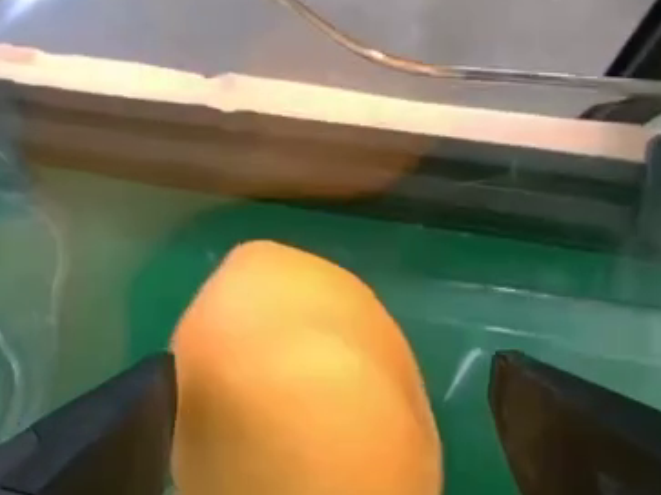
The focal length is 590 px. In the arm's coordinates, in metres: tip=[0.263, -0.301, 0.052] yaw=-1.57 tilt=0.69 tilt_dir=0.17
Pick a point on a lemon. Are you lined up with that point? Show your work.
Lemon: pixel (305, 423)
Going straight down, the gripper lands at: (343, 376)
Error right in the image ≈ -0.007 m
Error up in the image ≈ -0.008 m
Image right, in the arm's axes = (cos(yaw), sin(yaw)) = (cos(-1.57), sin(-1.57)) = (0.001, -1.000)
Image up, in the arm's axes = (-sin(yaw), cos(yaw)) = (1.000, 0.001)
Move = error right * image right + error up * image up = -0.007 * (0.001, -1.000) + (-0.008) * (1.000, 0.001) = (-0.008, 0.007) m
Target = tip + move = (0.263, -0.301) + (-0.008, 0.007) = (0.255, -0.294) m
Length of the move = sqrt((-0.008)^2 + 0.007^2) = 0.011 m
Lined up (within 0.02 m)? 0.011 < 0.02, so yes
